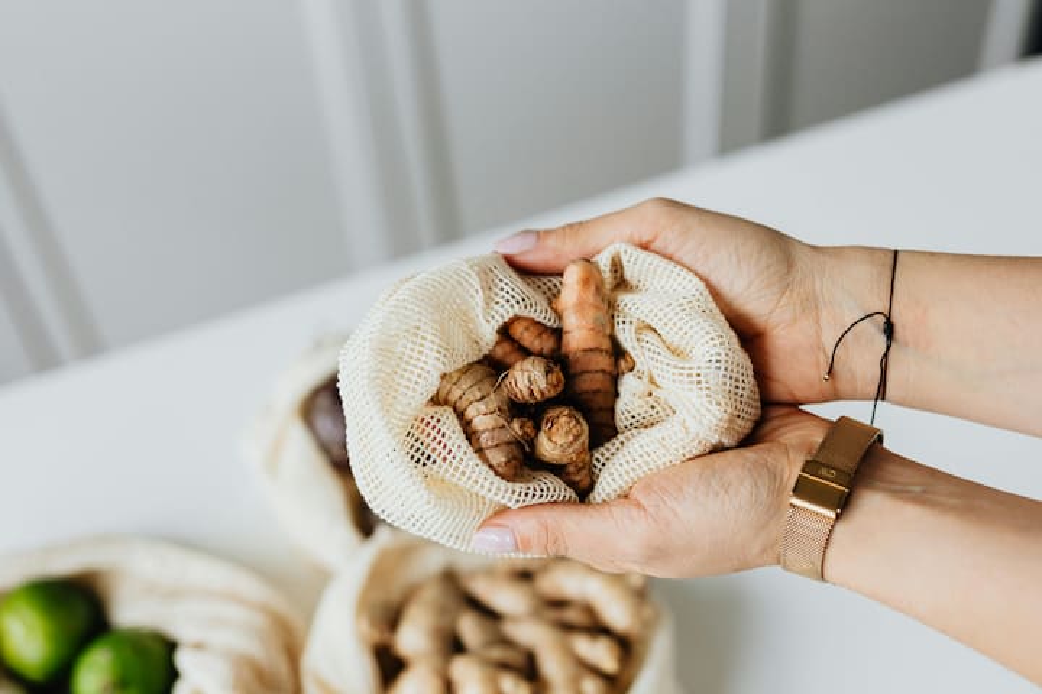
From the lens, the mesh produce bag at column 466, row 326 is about 19 inches away.
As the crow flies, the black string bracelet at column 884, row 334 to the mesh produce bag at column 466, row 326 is 7 inches.
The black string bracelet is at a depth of 21 inches.
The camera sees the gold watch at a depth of 19 inches.
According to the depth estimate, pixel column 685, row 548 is 19 inches from the camera.
